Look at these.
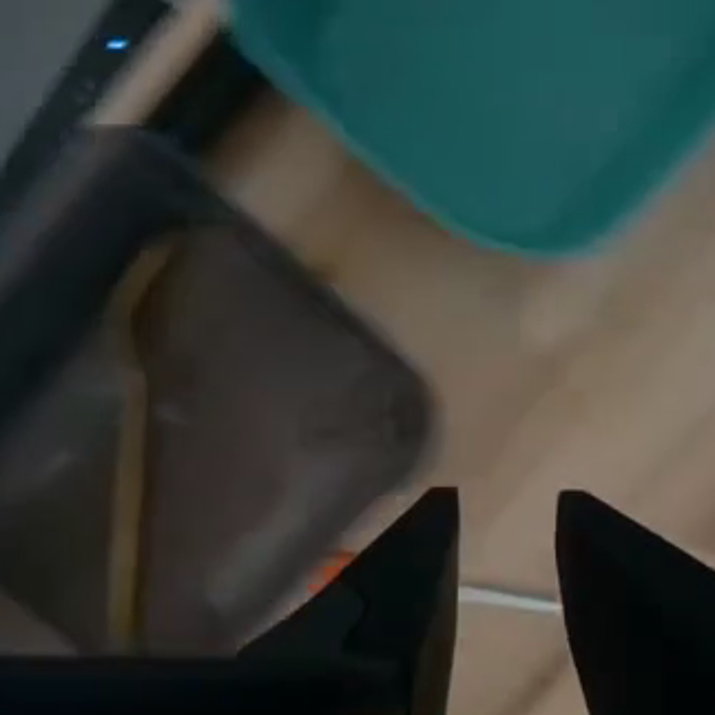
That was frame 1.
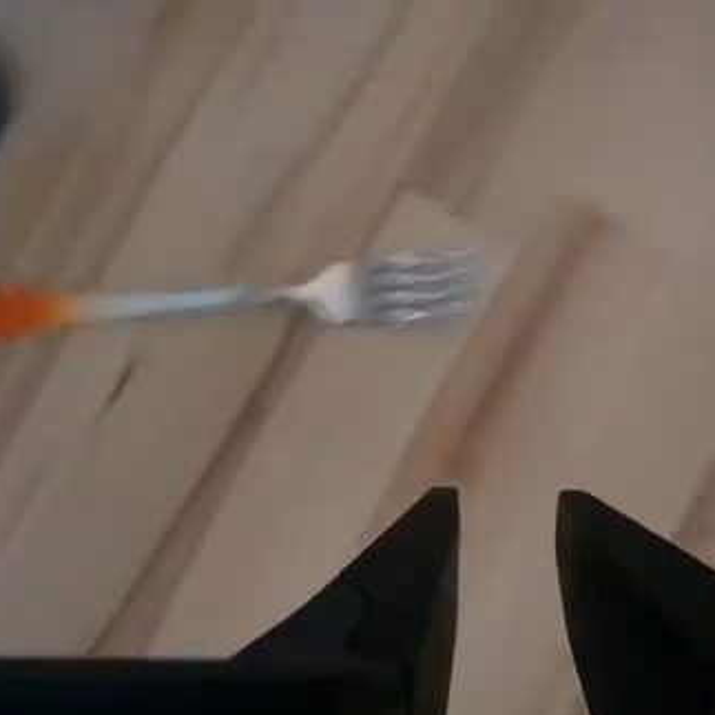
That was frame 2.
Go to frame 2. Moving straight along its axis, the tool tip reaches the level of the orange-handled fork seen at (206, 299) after 130 millimetres.
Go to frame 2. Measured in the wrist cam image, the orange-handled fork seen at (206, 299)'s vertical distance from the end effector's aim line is 9 millimetres up.
